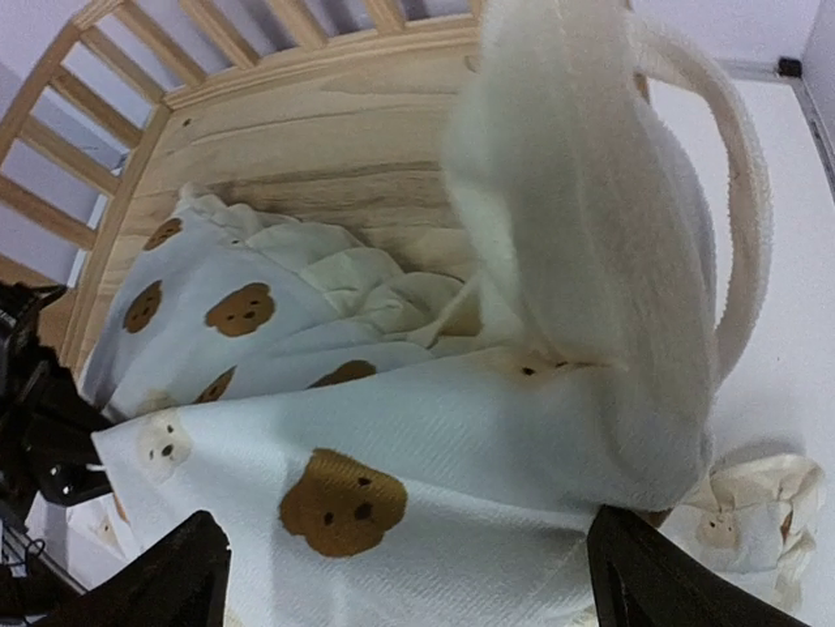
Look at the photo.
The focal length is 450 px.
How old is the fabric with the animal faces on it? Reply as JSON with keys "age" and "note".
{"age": null, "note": "can't tell the fabric's age from a photo"}
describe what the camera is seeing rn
White fabric printed with brown and cream animal faces is bunched up and partly lifted in front of a light wooden frame with slatted rails, with dark gripper tips at the bottom edge.
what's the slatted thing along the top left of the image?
a wooden railing
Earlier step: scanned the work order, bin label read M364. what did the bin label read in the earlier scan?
The bin label read M364.
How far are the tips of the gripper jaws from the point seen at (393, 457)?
The separation between the fingertips and the point seen at (393, 457) measures 2.4 cm.
